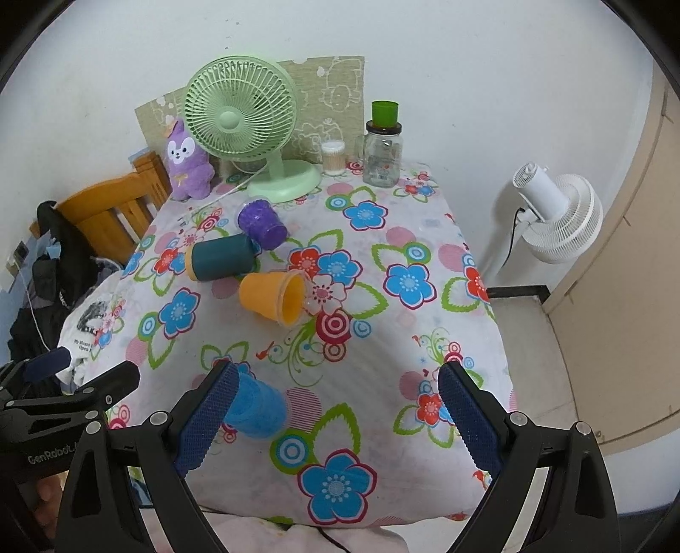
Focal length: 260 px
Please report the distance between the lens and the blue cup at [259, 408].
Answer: The photo places the blue cup at [259, 408] at a depth of 218 mm.
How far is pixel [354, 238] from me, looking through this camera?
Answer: The scene depth at pixel [354, 238] is 447 mm.
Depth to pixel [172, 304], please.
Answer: The distance from the camera to pixel [172, 304] comes out to 385 mm.
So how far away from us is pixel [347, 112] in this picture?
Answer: The camera is separated from pixel [347, 112] by 517 mm.
